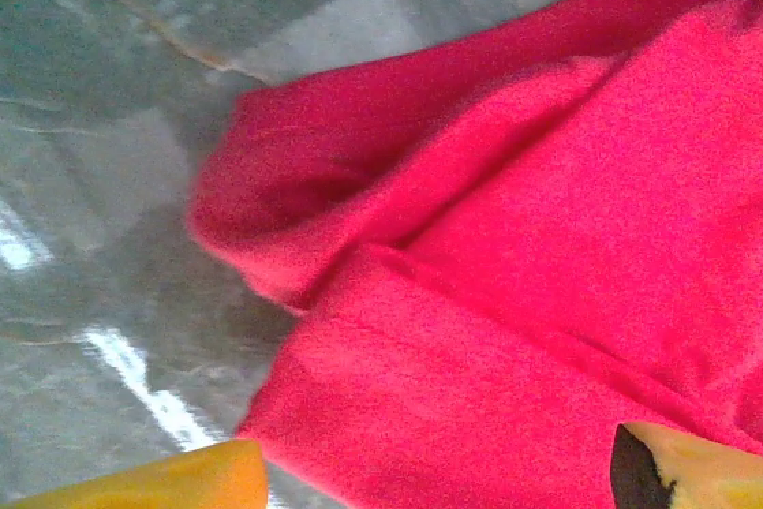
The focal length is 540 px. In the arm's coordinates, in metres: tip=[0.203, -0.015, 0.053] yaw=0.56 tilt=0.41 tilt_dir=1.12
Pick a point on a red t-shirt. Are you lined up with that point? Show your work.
Red t-shirt: pixel (451, 444)
Going straight down, the gripper lands at: (398, 389)
Offset right in the image ≈ 0.012 m
Offset up in the image ≈ -0.017 m
Image right, in the arm's axes = (cos(yaw), sin(yaw)) = (cos(0.56), sin(0.56)) = (0.847, 0.531)
Image up, in the arm's axes = (-sin(yaw), cos(yaw)) = (-0.531, 0.847)
Move = offset right * image right + offset up * image up = 0.012 * (0.847, 0.531) + (-0.017) * (-0.531, 0.847) = (0.019, -0.008) m
Goal = tip + move = (0.203, -0.015) + (0.019, -0.008) = (0.222, -0.023) m
Length of the move = sqrt(0.019^2 + (-0.008)^2) = 0.021 m
Lined up (within 0.02 m)? 0.021 >= 0.02, so no
